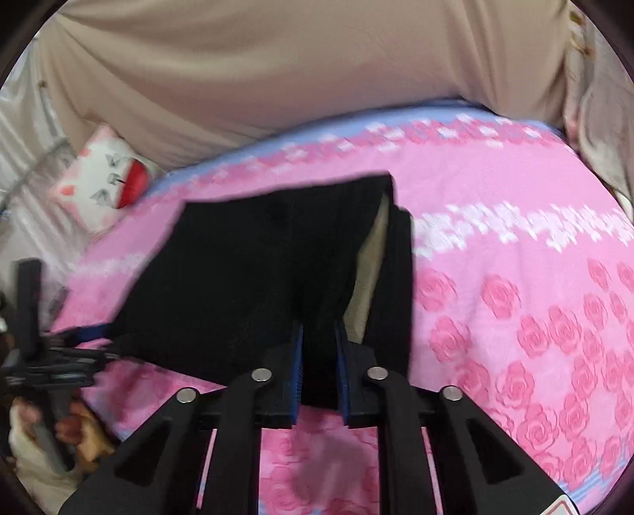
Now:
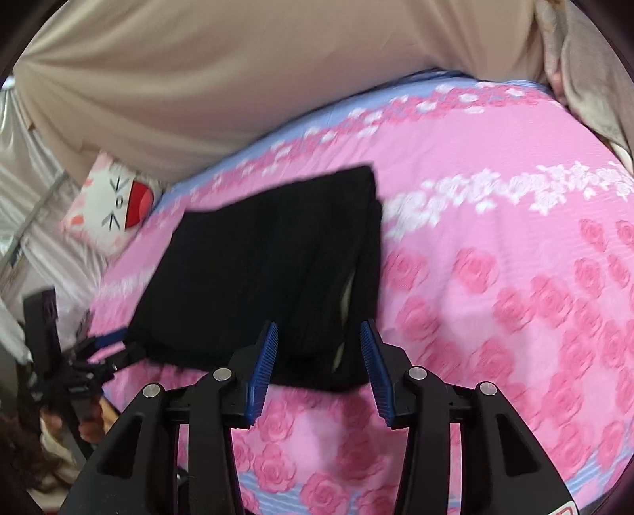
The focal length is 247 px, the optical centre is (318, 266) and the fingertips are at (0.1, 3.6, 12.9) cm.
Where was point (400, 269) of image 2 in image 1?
[429, 288]
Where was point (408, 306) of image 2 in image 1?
[439, 326]
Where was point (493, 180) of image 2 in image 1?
[513, 214]
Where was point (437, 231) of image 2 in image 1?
[463, 255]
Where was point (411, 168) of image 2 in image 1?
[435, 190]
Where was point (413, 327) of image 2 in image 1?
[444, 346]
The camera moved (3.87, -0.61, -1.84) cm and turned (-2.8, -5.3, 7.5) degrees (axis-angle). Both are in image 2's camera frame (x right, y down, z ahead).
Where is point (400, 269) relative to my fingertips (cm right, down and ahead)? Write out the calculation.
In image 1: (429, 288)
Lens distortion: too large to triangulate
Estimated depth ≈ 18.7 cm
Right of the camera ≈ 6.5 cm
Down from the camera ≈ 0.2 cm
Offset = (right, down, depth) - fingertips = (6.5, 0.2, 18.7) - (0.1, 3.6, 12.9) = (6.4, -3.4, 5.8) cm
Between the fingers? no
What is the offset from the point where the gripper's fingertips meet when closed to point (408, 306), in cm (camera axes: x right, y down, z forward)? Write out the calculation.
In image 1: (439, 326)
Lens distortion: too large to triangulate
Estimated depth ≈ 16.6 cm
Right of the camera ≈ 6.5 cm
Down from the camera ≈ 2.9 cm
Offset = (right, down, depth) - fingertips = (6.5, 2.9, 16.6) - (0.1, 3.6, 12.9) = (6.4, -0.7, 3.7) cm
Between the fingers? no
